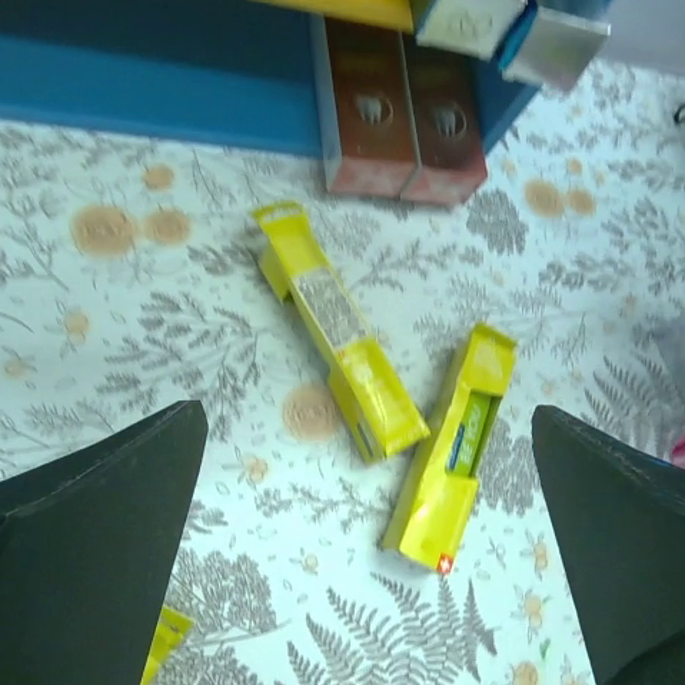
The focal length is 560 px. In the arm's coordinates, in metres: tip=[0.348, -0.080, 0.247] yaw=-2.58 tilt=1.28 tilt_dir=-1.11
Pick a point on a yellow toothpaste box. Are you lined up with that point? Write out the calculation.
Yellow toothpaste box: at (385, 421)
Going straight down, the gripper lands at: (252, 505)
Offset right in the picture ≈ 0.071 m
Offset up in the picture ≈ 0.049 m
Picture right, in the arm's axes = (cos(yaw), sin(yaw)) = (cos(-2.58), sin(-2.58)) = (-0.846, -0.533)
Picture up, in the arm's axes = (-sin(yaw), cos(yaw)) = (0.533, -0.846)
Move = offset right · picture right + offset up · picture up = 0.071 · (-0.846, -0.533) + 0.049 · (0.533, -0.846) = (-0.034, -0.079) m
Goal = tip + move = (0.348, -0.080) + (-0.034, -0.079) = (0.314, -0.159) m
Distance to move = √((-0.034)² + (-0.079)²) = 0.086 m
Lined up (within 0.02 m)? 0.086 ≥ 0.02, so no
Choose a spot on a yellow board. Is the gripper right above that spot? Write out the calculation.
Yellow board: at (175, 625)
Going straight down, the gripper lands at: (252, 505)
Offset right in the picture ≈ -0.037 m
Offset up in the picture ≈ -0.066 m
Picture right, in the arm's axes = (cos(yaw), sin(yaw)) = (cos(-2.58), sin(-2.58)) = (-0.846, -0.533)
Picture up, in the arm's axes = (-sin(yaw), cos(yaw)) = (0.533, -0.846)
Move = offset right · picture right + offset up · picture up = -0.037 · (-0.846, -0.533) + (-0.066) · (0.533, -0.846) = (-0.004, 0.076) m
Goal = tip + move = (0.348, -0.080) + (-0.004, 0.076) = (0.344, -0.004) m
Distance to move = √((-0.004)² + 0.076²) = 0.076 m
Lined up (within 0.02 m)? 0.076 ≥ 0.02, so no
